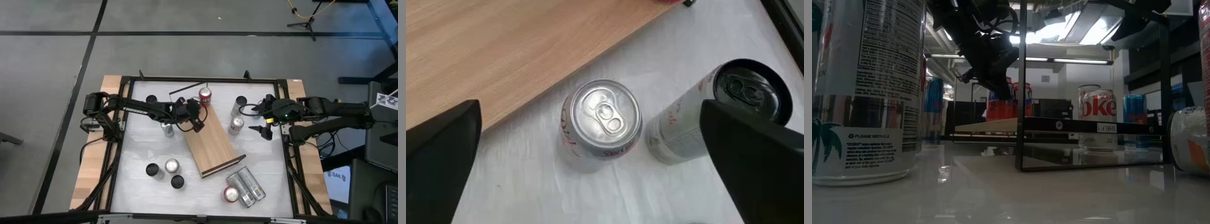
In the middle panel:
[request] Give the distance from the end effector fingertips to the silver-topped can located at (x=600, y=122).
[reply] Around 0.123 metres, I'd say.
